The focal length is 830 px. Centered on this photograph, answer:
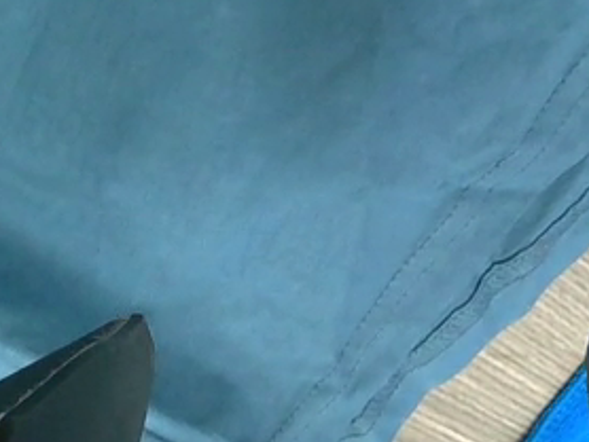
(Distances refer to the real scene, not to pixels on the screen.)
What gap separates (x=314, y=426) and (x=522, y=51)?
11.9 centimetres

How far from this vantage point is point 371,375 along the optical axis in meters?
0.230

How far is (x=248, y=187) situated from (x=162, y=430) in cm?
7.4

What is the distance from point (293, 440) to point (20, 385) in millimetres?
139

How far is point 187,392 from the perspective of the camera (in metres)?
0.219

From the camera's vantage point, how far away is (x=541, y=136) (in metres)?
0.200

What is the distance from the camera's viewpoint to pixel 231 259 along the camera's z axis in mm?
200

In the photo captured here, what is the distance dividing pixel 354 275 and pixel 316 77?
0.181ft

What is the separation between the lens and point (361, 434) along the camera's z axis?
0.243 meters

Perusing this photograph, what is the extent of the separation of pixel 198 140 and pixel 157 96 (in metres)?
0.013

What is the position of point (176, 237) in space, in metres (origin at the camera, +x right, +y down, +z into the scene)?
(-0.026, 0.004, 0.194)

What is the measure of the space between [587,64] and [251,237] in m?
0.090

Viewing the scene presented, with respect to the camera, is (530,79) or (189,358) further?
(189,358)

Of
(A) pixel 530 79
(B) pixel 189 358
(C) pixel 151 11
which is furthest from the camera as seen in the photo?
(B) pixel 189 358

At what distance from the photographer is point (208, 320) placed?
20.8 centimetres

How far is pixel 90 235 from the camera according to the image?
0.189 metres

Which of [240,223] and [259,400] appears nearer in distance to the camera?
[240,223]

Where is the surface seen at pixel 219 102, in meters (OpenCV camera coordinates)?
(-0.015, -0.025, 0.178)

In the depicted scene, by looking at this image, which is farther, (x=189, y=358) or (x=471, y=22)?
(x=189, y=358)

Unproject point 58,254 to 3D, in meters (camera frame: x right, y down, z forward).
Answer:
(-0.051, 0.008, 0.189)

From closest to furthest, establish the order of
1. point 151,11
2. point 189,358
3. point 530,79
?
point 151,11
point 530,79
point 189,358

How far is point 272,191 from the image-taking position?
192mm

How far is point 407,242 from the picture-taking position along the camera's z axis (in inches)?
8.19
